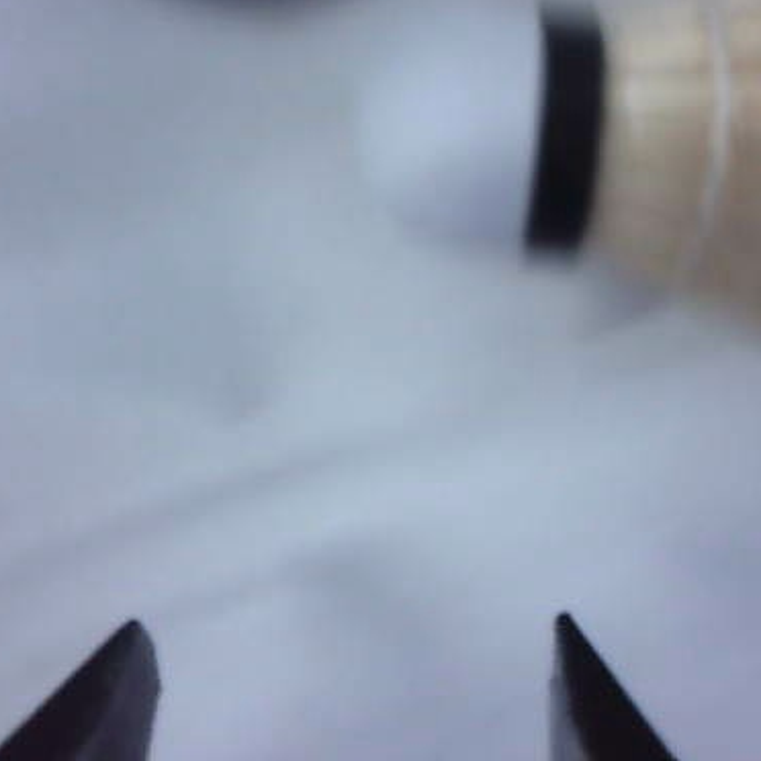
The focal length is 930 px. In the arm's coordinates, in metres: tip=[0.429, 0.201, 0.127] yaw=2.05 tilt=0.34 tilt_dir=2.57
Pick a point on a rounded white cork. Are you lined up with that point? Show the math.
Rounded white cork: pixel (451, 97)
Spot straight below the gripper: (308, 435)
Offset right in the image ≈ 0.020 m
Offset up in the image ≈ 0.047 m
Image right, in the arm's axes = (cos(yaw), sin(yaw)) = (cos(2.05), sin(2.05)) = (-0.461, 0.887)
Image up, in the arm's axes = (-sin(yaw), cos(yaw)) = (-0.887, -0.461)
Move = offset right · image right + offset up · image up = 0.020 · (-0.461, 0.887) + 0.047 · (-0.887, -0.461) = (-0.051, -0.004) m
New position = tip + move = (0.429, 0.201) + (-0.051, -0.004) = (0.378, 0.197) m
Distance to move = √((-0.051)² + (-0.004)²) = 0.051 m
Lined up (within 0.02 m)? 0.051 ≥ 0.02, so no
